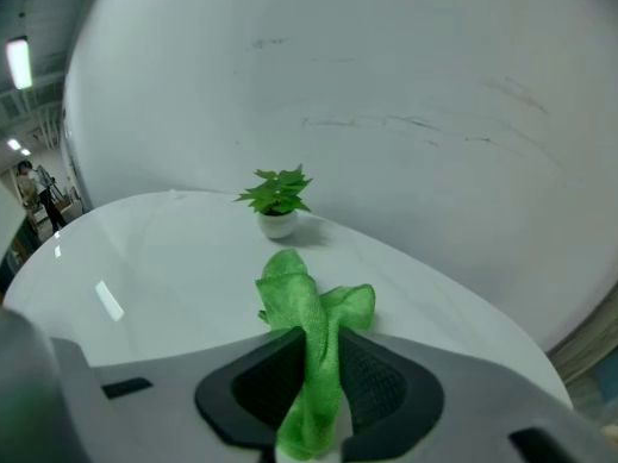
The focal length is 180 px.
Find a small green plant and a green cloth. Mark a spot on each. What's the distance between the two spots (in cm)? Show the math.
Small green plant: at (275, 198), depth ≈ 23.4 cm
Green cloth: at (286, 286), depth ≈ 12.5 cm
Gap across the image ≈ 9.6 cm
Depth gap = 23.4 - 12.5 = 10.9 cm
Distance = √(gap across the image² + depth gap²) = √(9.6² + 10.9²) = 14.5 cm
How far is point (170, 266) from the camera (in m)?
0.213
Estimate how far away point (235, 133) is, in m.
0.325
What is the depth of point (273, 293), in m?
0.127
